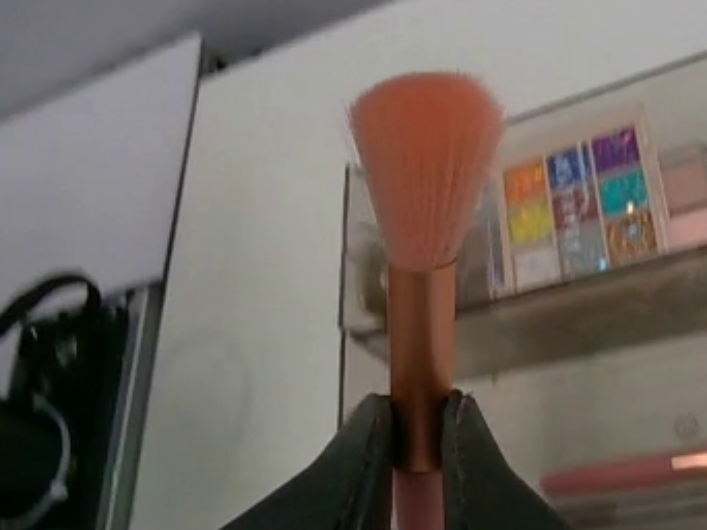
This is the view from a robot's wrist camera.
depth to point <125, 3> (metres): 0.572
depth to point <331, 319> (metres): 0.408
depth to point <156, 44> (metres): 0.602
point <180, 61> depth estimate (metres): 0.581
point <544, 307> depth value (metres): 0.285
